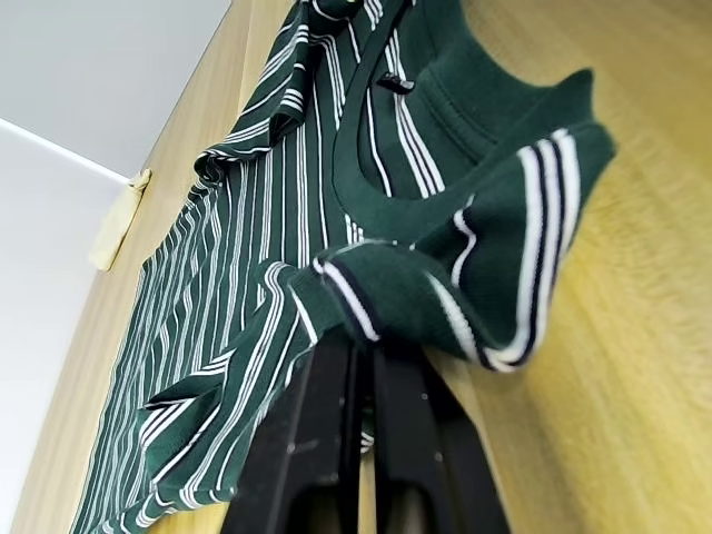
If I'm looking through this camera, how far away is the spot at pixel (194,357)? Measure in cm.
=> Depth: 24.8 cm.
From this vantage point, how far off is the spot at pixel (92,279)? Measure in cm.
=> 71.7 cm from the camera.
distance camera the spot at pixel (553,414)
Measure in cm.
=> Around 7.9 cm.
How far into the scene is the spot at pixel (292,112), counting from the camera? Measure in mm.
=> It's about 239 mm away.
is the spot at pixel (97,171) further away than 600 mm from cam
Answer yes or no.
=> yes
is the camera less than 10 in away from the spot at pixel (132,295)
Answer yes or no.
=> no
